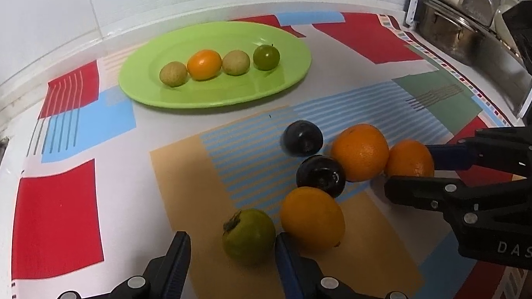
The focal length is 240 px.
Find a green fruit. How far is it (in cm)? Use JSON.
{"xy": [249, 242], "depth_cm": 11.2}
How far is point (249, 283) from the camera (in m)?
0.12
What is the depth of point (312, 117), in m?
0.19
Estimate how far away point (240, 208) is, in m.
0.15
